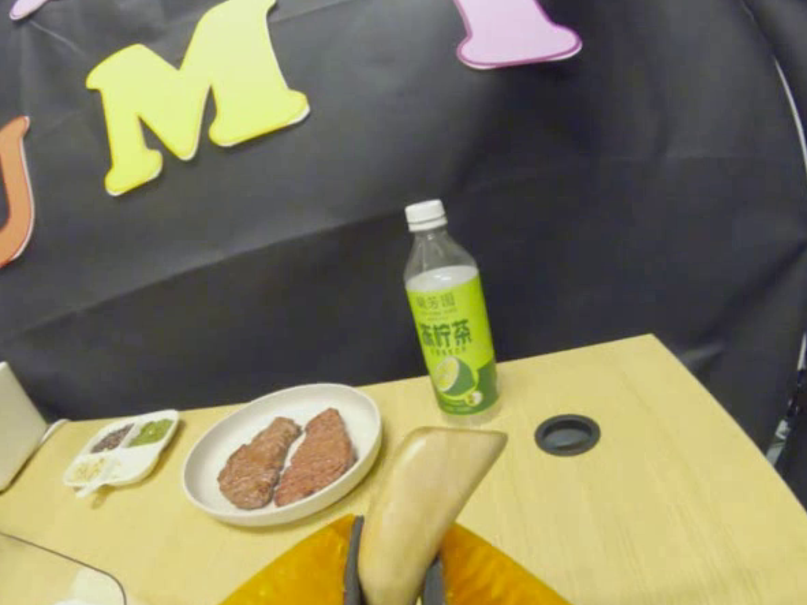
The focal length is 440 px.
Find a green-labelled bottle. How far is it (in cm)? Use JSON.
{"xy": [451, 318], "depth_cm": 34.4}
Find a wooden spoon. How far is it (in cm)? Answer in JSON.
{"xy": [428, 488], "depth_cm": 10.9}
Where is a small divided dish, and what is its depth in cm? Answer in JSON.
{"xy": [123, 448], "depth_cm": 47.8}
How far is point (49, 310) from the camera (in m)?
0.634
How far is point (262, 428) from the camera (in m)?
0.455
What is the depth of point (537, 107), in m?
0.451
